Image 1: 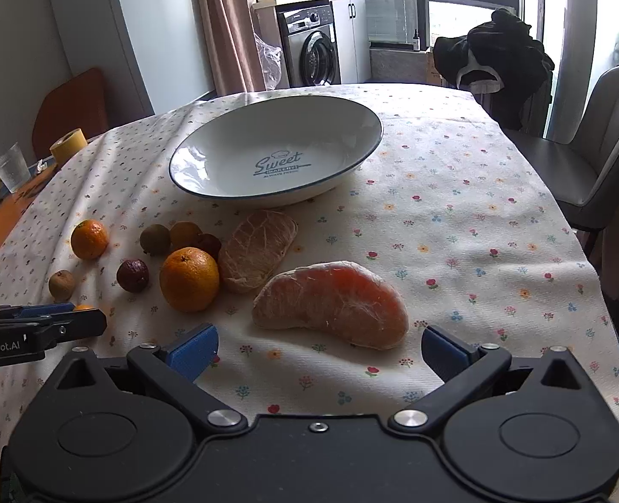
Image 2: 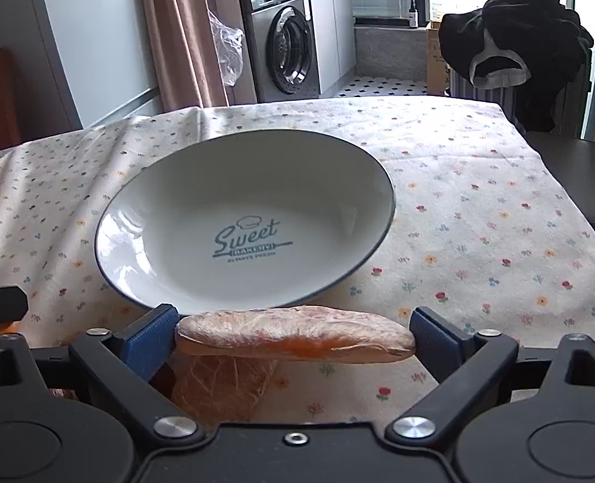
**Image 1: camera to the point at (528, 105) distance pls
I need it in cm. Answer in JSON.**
{"answer_cm": 82.6}

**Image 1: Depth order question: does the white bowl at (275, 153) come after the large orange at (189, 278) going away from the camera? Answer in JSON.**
{"answer": true}

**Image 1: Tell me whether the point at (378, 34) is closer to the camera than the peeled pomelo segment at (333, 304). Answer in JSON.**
{"answer": false}

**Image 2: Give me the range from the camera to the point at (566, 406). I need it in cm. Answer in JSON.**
{"answer_cm": 5.5}

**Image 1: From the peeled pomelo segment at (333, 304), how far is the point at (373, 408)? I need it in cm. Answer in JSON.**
{"answer_cm": 5.9}

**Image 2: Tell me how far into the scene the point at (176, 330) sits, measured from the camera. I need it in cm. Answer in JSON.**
{"answer_cm": 12.5}

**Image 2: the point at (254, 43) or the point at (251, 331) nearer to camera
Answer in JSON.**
{"answer": "point at (251, 331)"}

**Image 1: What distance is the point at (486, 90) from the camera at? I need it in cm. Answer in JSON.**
{"answer_cm": 84.2}

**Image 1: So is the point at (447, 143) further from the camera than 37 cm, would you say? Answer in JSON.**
{"answer": false}

